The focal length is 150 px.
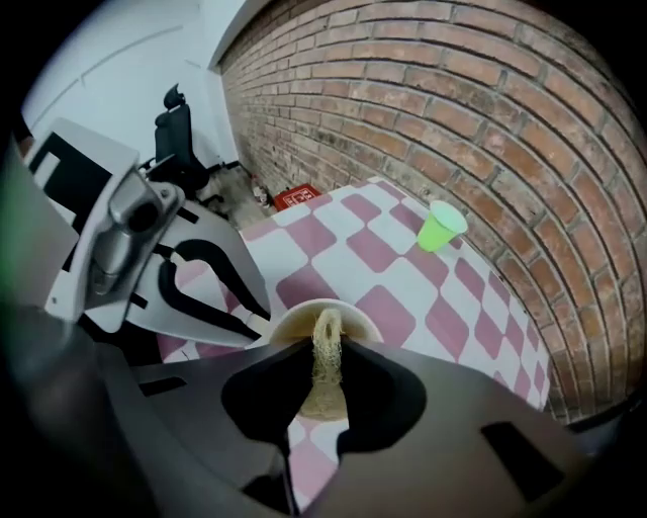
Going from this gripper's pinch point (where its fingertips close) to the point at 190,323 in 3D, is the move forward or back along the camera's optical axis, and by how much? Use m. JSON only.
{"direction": "back", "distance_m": 0.022}

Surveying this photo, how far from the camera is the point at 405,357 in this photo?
68mm

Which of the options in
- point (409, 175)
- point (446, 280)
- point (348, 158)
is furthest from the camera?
point (348, 158)

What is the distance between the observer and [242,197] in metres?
1.52

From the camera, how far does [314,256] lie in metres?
0.25

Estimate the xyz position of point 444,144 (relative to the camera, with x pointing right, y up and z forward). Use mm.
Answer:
(254, 251, 230)

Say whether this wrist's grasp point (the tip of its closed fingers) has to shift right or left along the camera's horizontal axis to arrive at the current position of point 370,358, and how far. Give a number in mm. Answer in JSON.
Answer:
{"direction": "right", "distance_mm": 31}

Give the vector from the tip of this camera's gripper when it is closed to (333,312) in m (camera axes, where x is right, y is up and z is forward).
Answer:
(0.013, 0.014, 0.007)

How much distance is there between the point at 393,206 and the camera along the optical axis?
33.4cm

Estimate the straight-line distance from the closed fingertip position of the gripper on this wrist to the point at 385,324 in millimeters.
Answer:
134

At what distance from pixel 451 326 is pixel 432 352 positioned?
59 millimetres

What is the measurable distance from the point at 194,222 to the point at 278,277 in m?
0.15

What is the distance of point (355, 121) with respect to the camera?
1.185 ft

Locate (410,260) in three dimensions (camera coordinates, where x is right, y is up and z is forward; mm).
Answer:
(155, 2, 256)

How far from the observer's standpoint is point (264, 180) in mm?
1288

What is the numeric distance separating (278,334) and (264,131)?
4.054 feet

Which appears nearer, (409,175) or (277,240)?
(277,240)

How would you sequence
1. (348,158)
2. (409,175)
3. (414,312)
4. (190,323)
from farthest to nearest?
(348,158) > (409,175) > (414,312) > (190,323)

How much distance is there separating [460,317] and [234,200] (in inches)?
76.75

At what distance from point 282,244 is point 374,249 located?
0.16 meters

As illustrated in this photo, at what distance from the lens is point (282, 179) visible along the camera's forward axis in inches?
38.01

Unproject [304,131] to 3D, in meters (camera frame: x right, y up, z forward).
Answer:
(-0.089, 0.570, 0.546)

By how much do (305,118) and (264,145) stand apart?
61.9cm

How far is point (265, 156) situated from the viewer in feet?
3.31

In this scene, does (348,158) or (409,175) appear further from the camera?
(348,158)

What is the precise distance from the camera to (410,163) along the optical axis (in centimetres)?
31.7

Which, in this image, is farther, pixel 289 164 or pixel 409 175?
pixel 289 164
